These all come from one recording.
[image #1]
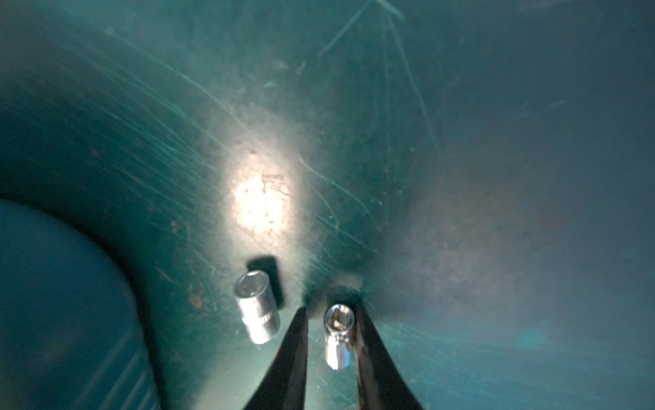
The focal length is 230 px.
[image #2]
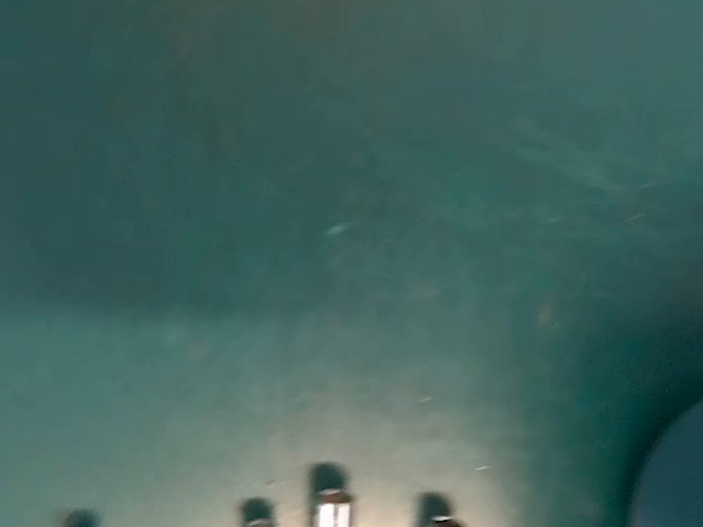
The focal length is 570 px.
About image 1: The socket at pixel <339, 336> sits 8.5 cm from the camera.
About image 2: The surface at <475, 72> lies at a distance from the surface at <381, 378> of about 8.8 cm.
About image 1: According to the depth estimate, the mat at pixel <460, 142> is 6.1 cm from the camera.
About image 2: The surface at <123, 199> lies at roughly 16.5 cm from the camera.
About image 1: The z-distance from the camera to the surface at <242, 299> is 7.6 cm.
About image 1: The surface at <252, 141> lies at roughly 6.5 cm from the camera.
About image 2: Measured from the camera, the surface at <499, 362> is 18.1 cm away.
